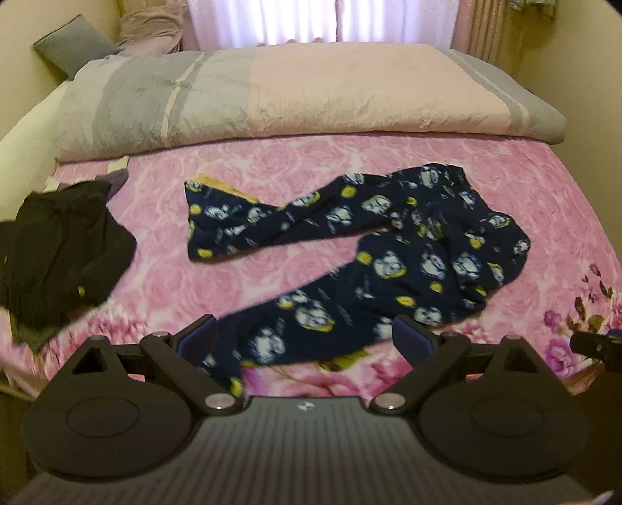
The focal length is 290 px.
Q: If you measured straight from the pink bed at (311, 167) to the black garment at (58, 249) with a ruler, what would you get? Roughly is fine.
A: 65 cm
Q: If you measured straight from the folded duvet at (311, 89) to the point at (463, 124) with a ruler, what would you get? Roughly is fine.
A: 47 cm
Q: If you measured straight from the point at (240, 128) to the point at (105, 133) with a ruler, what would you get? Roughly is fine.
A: 47 cm
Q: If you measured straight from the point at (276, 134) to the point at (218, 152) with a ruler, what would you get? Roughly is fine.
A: 17 cm
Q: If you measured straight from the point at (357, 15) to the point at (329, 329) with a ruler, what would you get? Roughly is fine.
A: 179 cm
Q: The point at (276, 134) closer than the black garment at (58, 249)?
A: No
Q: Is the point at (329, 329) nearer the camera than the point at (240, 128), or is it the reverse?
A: The point at (329, 329)
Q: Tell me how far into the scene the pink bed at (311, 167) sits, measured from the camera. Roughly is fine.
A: 72 cm
